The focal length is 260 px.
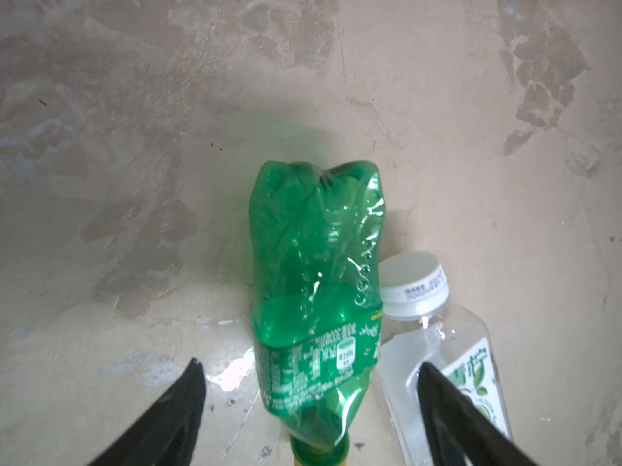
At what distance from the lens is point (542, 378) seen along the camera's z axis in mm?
232

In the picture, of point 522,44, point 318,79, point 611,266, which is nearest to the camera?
point 318,79

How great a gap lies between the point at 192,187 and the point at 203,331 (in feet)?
0.232

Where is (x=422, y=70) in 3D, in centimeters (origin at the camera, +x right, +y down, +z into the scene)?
(7.2, -9.9, 16.6)

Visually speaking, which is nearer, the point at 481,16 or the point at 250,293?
the point at 250,293

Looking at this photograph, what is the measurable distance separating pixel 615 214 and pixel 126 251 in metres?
0.396

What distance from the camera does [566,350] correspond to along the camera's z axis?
0.240 m

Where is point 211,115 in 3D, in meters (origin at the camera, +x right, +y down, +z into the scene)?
(-0.051, -0.056, 0.130)

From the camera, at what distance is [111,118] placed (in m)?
0.118

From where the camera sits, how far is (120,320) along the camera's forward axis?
0.416ft

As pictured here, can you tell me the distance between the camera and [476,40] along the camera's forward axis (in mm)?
178

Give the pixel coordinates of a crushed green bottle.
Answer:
(316, 258)

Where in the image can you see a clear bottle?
(435, 346)

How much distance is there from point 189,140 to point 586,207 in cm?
32.3

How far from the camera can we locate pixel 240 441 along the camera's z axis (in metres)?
0.151

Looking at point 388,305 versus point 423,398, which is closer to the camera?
point 423,398

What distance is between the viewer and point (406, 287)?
0.439 ft

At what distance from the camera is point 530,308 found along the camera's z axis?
0.722ft

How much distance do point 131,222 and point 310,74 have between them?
11.7cm
